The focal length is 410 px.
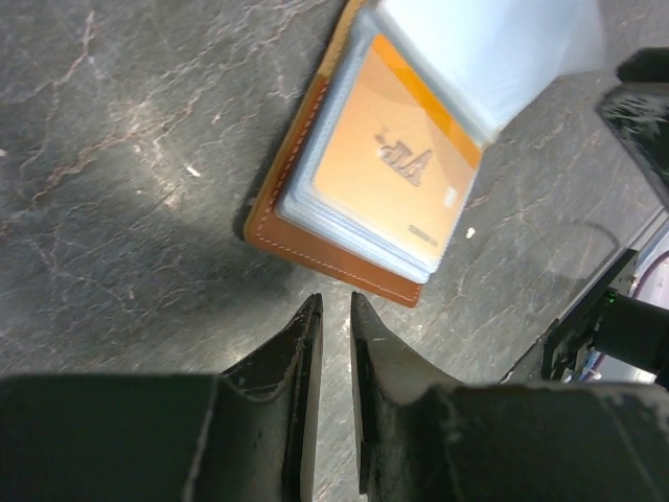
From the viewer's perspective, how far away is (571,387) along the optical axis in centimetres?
3.3

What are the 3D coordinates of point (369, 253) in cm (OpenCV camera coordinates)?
(1.1, 0.1, 15.7)

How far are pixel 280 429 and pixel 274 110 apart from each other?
4.03 inches

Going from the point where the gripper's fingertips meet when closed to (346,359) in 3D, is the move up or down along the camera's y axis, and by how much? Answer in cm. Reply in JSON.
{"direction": "down", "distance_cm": 2.9}

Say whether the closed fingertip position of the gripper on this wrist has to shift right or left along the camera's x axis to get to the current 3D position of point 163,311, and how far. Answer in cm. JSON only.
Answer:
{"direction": "left", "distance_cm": 5.1}

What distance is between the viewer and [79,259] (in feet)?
0.34

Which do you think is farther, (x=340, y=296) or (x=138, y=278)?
(x=340, y=296)

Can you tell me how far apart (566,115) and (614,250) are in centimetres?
23.5

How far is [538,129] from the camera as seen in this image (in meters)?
0.24

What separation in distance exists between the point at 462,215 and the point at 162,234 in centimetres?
15.1

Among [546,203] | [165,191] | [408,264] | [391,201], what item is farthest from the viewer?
[546,203]

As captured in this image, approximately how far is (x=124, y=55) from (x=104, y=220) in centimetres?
4.0

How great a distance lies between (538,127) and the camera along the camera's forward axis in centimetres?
24.1

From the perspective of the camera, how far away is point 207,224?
123 millimetres

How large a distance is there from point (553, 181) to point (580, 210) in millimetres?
71

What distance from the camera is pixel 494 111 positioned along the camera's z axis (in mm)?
177

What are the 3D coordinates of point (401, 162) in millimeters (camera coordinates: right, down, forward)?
(23, -33, 152)

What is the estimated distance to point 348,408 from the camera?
198 mm

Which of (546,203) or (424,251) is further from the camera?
(546,203)

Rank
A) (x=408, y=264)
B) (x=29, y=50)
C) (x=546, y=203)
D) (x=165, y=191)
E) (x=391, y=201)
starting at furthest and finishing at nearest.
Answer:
1. (x=546, y=203)
2. (x=408, y=264)
3. (x=391, y=201)
4. (x=165, y=191)
5. (x=29, y=50)

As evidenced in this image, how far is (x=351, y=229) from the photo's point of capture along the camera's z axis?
145 millimetres

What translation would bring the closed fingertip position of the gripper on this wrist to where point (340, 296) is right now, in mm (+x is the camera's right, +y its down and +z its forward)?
(2, -1, 21)

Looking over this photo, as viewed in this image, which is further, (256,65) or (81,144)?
(256,65)

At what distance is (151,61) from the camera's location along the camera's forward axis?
0.10m

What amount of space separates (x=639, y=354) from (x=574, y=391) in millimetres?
432

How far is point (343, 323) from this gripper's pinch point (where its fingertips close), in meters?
0.03

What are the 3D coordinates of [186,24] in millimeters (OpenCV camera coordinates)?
(-39, -58, 104)
